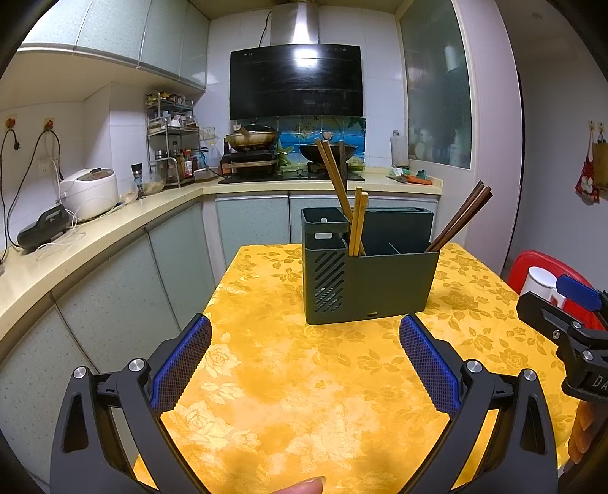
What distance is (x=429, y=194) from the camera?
1016 millimetres

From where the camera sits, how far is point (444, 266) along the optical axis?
1.659ft

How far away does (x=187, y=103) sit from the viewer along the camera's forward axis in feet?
3.997

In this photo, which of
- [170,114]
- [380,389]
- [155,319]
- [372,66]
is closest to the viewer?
[380,389]

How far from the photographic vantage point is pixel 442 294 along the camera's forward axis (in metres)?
0.400

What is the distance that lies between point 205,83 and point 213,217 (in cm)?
107.1

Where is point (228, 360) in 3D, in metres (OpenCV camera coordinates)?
(-0.101, 0.147, 0.283)

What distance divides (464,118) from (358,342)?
0.995 meters

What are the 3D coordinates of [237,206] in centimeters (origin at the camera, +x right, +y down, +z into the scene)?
(-31.7, -22.2, 108.5)

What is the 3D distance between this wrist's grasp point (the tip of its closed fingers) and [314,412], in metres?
0.165

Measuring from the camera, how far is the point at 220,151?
4.786ft

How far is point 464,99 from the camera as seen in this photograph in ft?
2.150

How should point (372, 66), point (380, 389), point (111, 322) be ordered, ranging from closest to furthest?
1. point (380, 389)
2. point (111, 322)
3. point (372, 66)

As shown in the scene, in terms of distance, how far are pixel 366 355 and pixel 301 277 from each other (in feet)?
0.765

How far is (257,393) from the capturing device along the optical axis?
237mm

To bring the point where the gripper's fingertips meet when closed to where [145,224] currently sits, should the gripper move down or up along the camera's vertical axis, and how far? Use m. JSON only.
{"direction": "up", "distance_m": 0.129}

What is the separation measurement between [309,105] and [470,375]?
1.511 m

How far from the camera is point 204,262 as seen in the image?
1.146 meters

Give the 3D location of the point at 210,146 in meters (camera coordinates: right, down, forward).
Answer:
(-0.659, -0.746, 1.447)

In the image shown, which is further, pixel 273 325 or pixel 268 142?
pixel 268 142

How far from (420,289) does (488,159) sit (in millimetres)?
776

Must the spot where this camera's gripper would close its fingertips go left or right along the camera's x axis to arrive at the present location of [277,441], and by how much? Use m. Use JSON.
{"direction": "left", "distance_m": 0.026}

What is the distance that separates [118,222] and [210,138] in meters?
1.125

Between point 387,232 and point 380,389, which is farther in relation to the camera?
point 387,232

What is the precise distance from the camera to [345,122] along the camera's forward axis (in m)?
1.382

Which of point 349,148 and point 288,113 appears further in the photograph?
point 288,113

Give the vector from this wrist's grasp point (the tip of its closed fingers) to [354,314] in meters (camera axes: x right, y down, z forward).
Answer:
(0.079, 0.061, 0.219)
